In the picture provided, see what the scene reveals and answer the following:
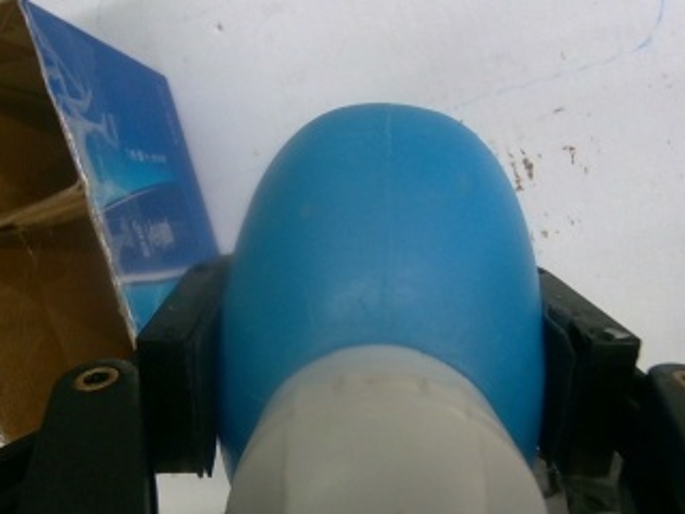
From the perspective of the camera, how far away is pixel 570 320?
0.265ft

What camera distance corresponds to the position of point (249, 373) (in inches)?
2.94

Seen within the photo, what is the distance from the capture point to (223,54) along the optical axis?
364 millimetres

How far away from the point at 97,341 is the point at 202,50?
0.791 ft

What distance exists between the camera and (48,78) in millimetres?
206

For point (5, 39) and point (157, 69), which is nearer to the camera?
point (5, 39)

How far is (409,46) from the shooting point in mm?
361

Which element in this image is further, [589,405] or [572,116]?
[572,116]

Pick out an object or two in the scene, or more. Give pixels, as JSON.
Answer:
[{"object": "box", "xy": [1, 215]}]

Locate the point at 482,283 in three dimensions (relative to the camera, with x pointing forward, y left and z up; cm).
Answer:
(7.7, -2.3, -0.4)

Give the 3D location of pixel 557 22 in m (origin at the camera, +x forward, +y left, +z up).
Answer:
(0.357, -0.161, 0.176)

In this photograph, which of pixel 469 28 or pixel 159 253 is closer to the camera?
pixel 159 253

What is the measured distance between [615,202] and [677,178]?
48 mm

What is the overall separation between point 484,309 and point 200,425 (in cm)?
4.9

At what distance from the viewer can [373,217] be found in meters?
0.077

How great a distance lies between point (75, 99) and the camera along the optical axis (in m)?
0.224

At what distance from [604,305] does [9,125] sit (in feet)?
1.555

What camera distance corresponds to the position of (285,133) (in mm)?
374
